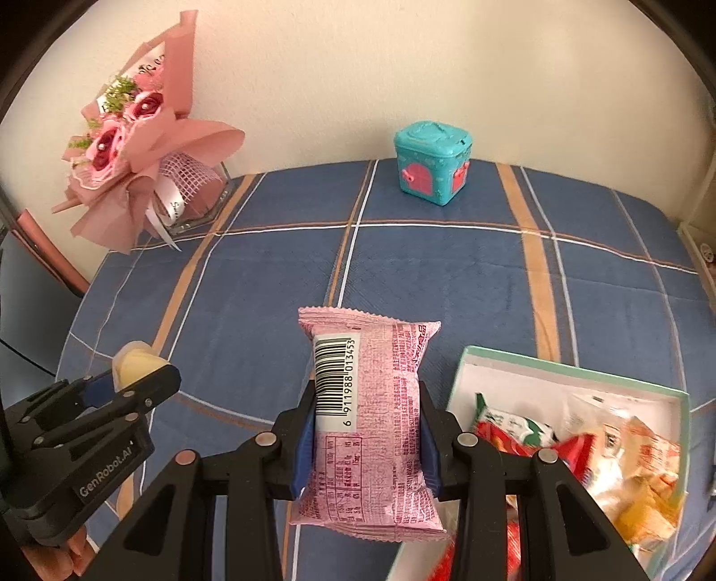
[request] Distance of the mint-rimmed box located at (577, 370) from the lens (cm)? Roughly is fine. Spell it out.
[reply] Seventeen centimetres.
[request] whether the pink snack packet located at (371, 429) is farther from the viewer than the teal toy box located at (432, 160)
Yes or no?
[reply] No.
[request] Is the surface at (254, 366) or the surface at (330, 385) the nearer one?
[reply] The surface at (330, 385).
[request] Tell me the distance from the viewpoint to the surface at (571, 436). (Unit: cm) Roughly is fine. Spell it out.
[reply] Seventeen centimetres.
[request] Could you check which is nearer to the camera, the surface at (556, 319) or the surface at (407, 83)?
[reply] The surface at (556, 319).
[request] Is the surface at (356, 348) farther from the camera than the surface at (515, 237), or is it the other way around?
[reply] The surface at (515, 237).
[request] I want to know how far the pink snack packet located at (371, 429) is from the mint-rimmed box located at (577, 370). (Unit: cm) Roughly is fine. Spell it out.
[reply] Nineteen centimetres.
[request] Estimate, in the real 3D scene, the distance from the teal toy box located at (432, 160) to the surface at (356, 348). (Unit: cm) Roughly is fine. Spell it out.
[reply] Twenty-five centimetres.
